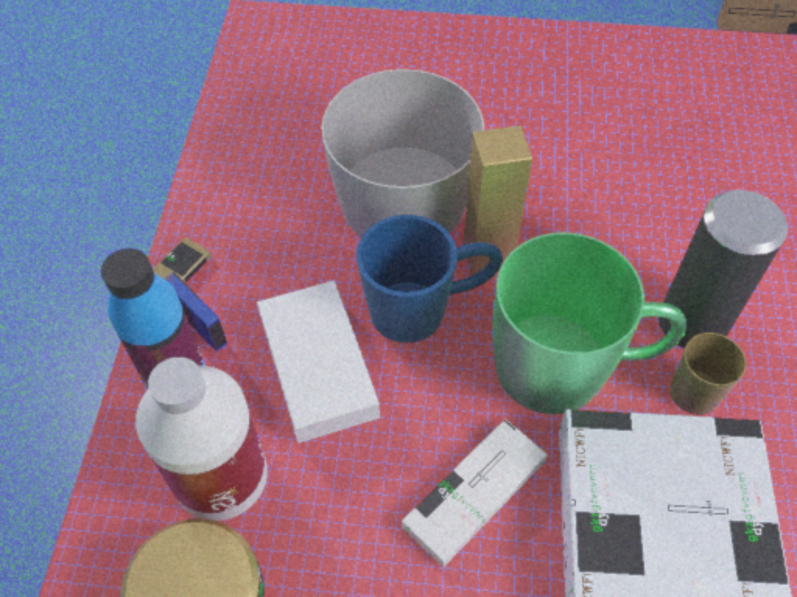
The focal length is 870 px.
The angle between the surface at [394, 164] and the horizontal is 0°.
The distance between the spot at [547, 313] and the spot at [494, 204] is 10.0 cm.
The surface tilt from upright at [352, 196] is 6°.
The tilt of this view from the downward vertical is 33°.
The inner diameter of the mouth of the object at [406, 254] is 6.5 cm.
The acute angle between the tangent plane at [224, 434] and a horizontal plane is 56°.
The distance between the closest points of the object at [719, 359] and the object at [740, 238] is 1.2 cm.
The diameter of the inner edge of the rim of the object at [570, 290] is 9.3 cm.
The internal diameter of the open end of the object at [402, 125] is 12.2 cm.
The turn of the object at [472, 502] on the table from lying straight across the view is 45°.
